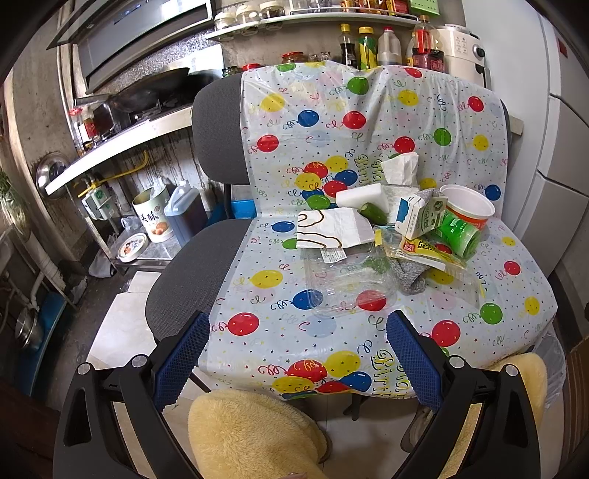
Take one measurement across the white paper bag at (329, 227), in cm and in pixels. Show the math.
True size ≈ 13.9 cm
Opposite edges: (297, 228), (372, 227)
Size in the image = sqrt((372 - 297)^2 + (228 - 227)^2) = 75 px
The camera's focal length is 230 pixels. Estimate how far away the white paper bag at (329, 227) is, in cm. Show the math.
Distance from the camera = focal length * true size / size in the image = 230 * 13.9 / 75 = 42.6 cm
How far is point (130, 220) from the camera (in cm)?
122.4
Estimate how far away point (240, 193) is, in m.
1.127
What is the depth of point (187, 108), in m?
0.465
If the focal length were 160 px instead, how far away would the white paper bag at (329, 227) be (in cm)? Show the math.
Distance from the camera = focal length * true size / size in the image = 160 * 13.9 / 75 = 29.7 cm
